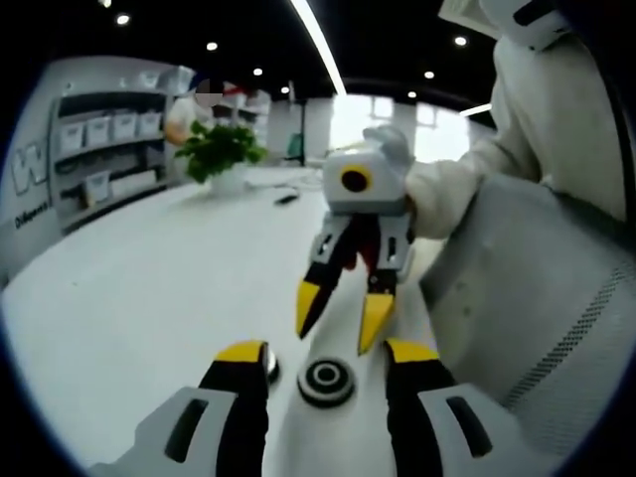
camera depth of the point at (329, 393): 4.7 inches
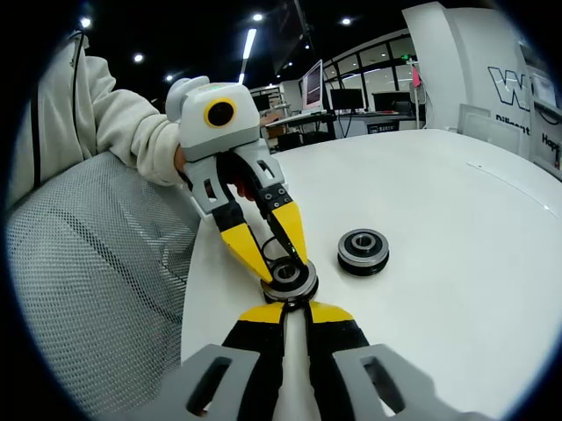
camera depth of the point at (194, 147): 5.6 inches
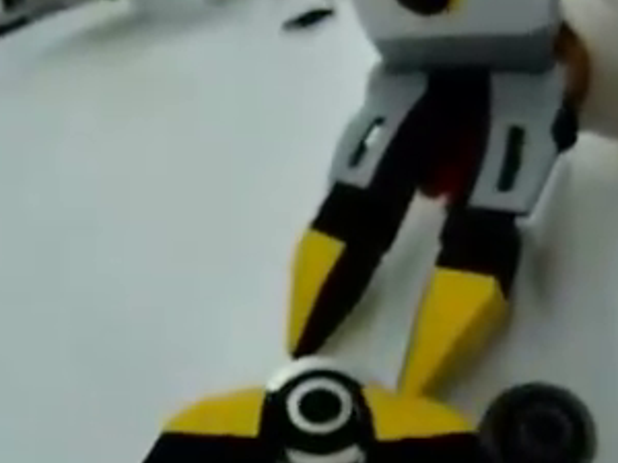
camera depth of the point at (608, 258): 7.5 inches
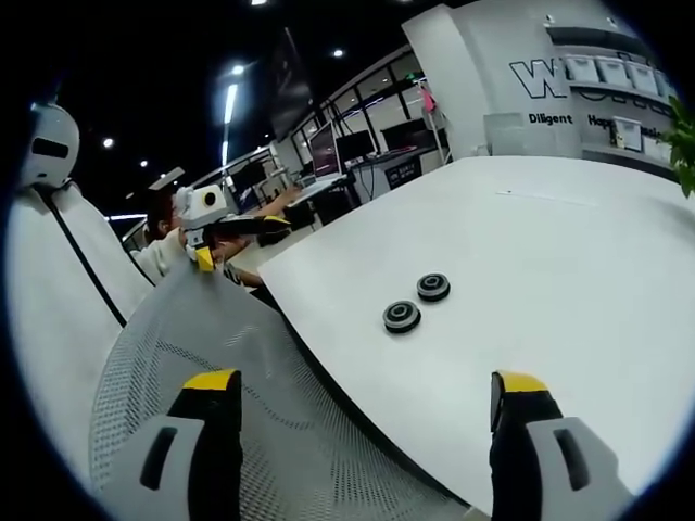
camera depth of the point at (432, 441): 5.5 inches
